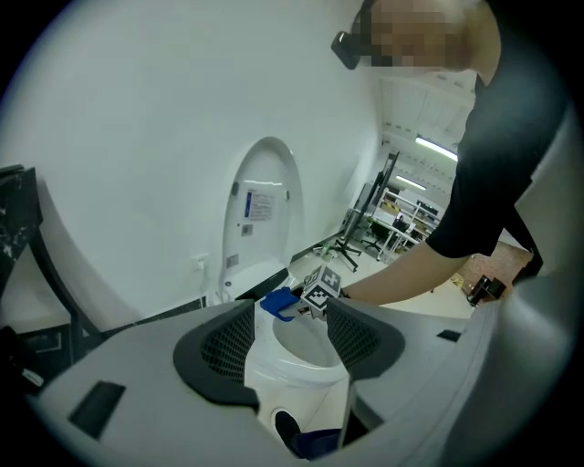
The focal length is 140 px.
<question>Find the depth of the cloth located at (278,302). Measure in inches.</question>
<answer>15.8 in or so.</answer>
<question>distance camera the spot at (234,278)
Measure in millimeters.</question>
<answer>Roughly 484 mm from the viewpoint.</answer>
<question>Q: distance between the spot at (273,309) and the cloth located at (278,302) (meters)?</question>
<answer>My estimate is 0.034 m.</answer>
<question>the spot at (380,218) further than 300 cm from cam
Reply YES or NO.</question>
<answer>YES</answer>
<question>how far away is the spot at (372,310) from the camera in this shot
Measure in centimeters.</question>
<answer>6.6 cm, roughly.</answer>
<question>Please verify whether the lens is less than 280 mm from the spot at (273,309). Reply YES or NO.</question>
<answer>NO</answer>
